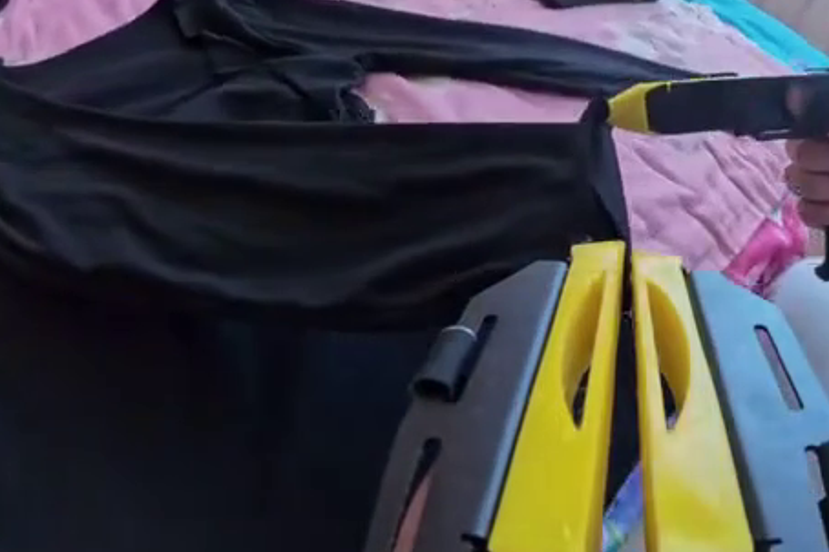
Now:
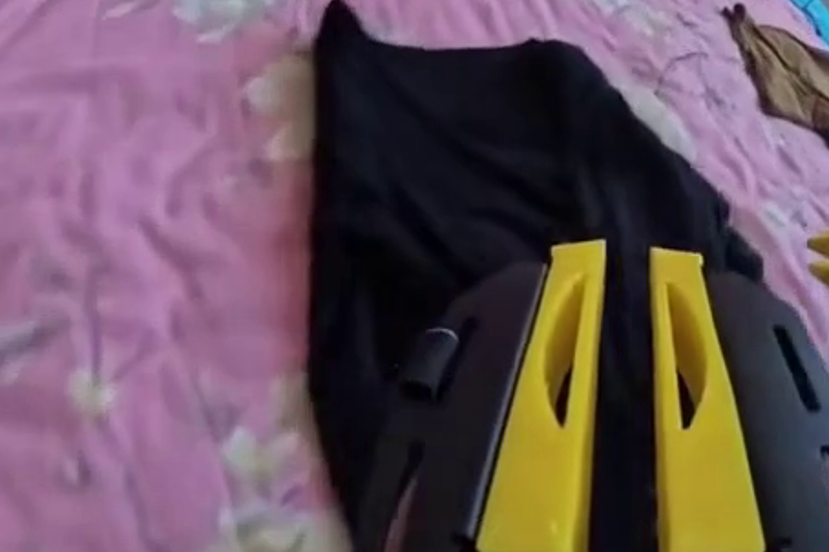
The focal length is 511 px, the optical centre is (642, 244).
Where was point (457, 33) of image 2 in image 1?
[84, 32]
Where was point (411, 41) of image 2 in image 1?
[44, 55]
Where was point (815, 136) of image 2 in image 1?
out of view
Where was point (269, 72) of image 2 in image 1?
out of view
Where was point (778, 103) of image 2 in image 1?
out of view
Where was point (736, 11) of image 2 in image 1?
out of view
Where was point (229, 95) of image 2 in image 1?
out of view
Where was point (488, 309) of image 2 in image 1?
on the gripper
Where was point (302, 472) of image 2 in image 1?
out of view
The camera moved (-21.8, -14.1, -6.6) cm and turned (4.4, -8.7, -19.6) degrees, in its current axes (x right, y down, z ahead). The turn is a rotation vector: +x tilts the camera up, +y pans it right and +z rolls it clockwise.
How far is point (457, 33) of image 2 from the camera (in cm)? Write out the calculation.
Match in image 1: (84, 32)
Lens distortion: too large to triangulate
Depth ≈ 43.8 cm
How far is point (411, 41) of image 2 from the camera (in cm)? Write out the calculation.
Match in image 1: (44, 55)
Lens distortion: too large to triangulate
Depth ≈ 40.4 cm
